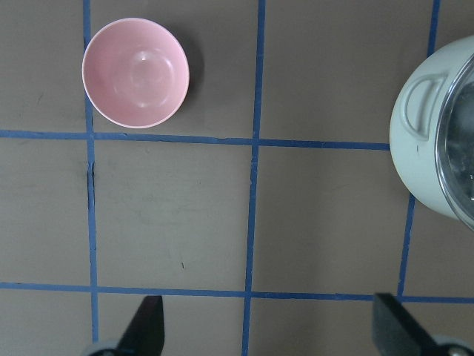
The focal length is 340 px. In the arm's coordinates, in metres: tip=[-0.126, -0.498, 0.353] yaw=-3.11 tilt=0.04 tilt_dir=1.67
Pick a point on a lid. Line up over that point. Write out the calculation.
Lid: pixel (458, 188)
Spot straight below the gripper: (246, 182)
Offset right in the picture ≈ 0.237 m
Offset up in the picture ≈ 0.011 m
Picture right, in the arm's axes = (cos(yaw), sin(yaw)) = (cos(-3.11), sin(-3.11)) = (-1.000, -0.032)
Picture up, in the arm's axes = (-sin(yaw), cos(yaw)) = (0.032, -1.000)
Move = offset right × picture right + offset up × picture up = 0.237 × (-1.000, -0.032) + 0.011 × (0.032, -1.000) = (-0.237, -0.019) m
Goal = tip + move = (-0.126, -0.498) + (-0.237, -0.019) = (-0.363, -0.517) m
Length of the move = √((-0.237)² + (-0.019)²) = 0.238 m
Lined up before moving (within 0.02 m)? 0.238 ≥ 0.02, so no
